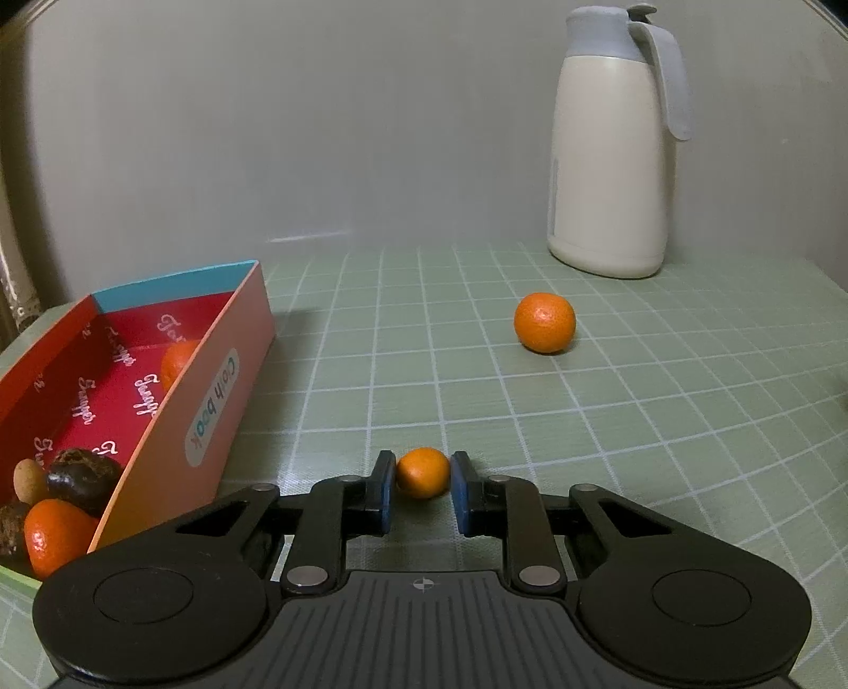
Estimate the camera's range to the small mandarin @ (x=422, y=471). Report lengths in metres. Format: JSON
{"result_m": 0.143}

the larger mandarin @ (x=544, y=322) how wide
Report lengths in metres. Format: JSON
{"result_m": 0.039}

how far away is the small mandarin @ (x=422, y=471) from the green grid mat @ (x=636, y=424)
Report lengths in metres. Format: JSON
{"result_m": 0.119}

